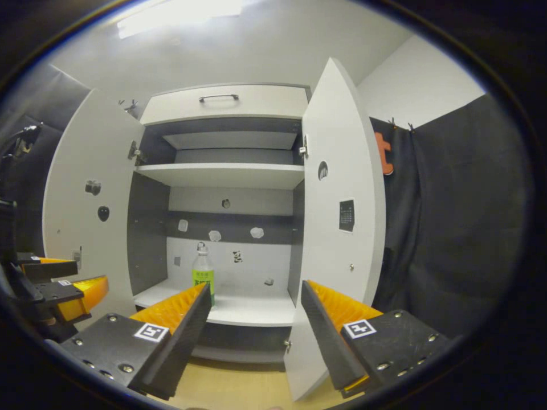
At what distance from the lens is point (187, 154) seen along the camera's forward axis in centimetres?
67.1

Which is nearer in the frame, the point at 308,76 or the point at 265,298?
the point at 265,298

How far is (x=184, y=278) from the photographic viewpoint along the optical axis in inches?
24.94

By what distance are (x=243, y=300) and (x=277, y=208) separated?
409mm

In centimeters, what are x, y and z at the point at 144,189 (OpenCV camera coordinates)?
(-39.2, -5.8, 45.6)

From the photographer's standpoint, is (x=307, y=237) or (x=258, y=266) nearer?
(x=307, y=237)

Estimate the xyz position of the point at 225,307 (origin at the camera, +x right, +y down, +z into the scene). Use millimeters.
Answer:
(-144, 371, 481)

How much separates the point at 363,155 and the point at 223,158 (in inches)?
23.91

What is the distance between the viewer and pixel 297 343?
0.31 m

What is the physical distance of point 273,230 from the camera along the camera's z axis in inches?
26.96

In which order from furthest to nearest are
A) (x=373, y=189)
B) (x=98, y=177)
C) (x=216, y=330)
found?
(x=216, y=330), (x=98, y=177), (x=373, y=189)

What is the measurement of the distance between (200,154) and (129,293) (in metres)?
0.63

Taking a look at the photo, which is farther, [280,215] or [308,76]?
[308,76]

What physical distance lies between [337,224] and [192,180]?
476 mm

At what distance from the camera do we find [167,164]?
16.16 inches

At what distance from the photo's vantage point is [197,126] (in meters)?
0.47

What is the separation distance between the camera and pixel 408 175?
0.86m

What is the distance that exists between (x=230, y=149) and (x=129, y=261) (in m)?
0.59

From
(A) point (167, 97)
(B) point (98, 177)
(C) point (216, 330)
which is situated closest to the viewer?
(B) point (98, 177)

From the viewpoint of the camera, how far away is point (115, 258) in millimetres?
300

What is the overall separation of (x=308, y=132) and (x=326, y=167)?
0.503ft

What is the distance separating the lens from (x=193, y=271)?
1.411 feet

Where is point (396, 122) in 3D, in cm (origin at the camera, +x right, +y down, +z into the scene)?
(89.1, -65.9, 94.7)
